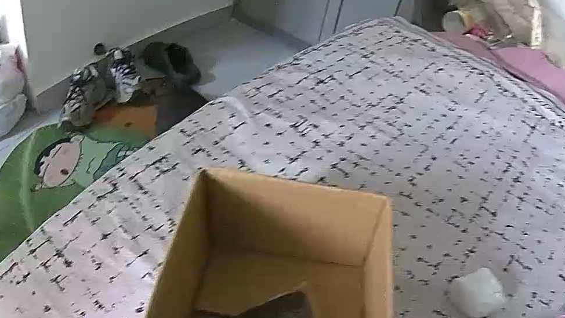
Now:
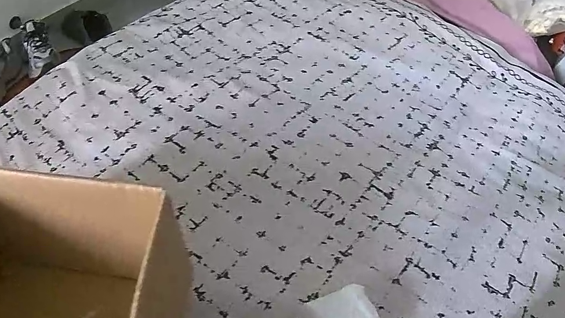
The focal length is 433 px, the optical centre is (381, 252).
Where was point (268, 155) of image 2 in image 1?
[409, 182]
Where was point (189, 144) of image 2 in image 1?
[350, 171]
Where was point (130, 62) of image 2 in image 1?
[284, 103]
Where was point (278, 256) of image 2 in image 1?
[427, 251]
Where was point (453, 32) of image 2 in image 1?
[521, 87]
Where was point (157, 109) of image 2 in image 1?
[316, 143]
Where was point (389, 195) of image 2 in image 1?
[494, 213]
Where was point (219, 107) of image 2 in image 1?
[363, 144]
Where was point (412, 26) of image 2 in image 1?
[490, 82]
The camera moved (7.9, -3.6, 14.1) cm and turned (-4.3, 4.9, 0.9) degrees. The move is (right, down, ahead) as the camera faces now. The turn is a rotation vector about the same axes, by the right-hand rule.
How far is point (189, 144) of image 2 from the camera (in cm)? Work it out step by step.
Match in image 1: (350, 171)
Lens distortion: too large to triangulate
Depth by eye ≈ 31.7 cm
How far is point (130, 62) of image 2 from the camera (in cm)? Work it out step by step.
Match in image 1: (284, 103)
Lens distortion: too large to triangulate
Depth by eye ≈ 34.4 cm
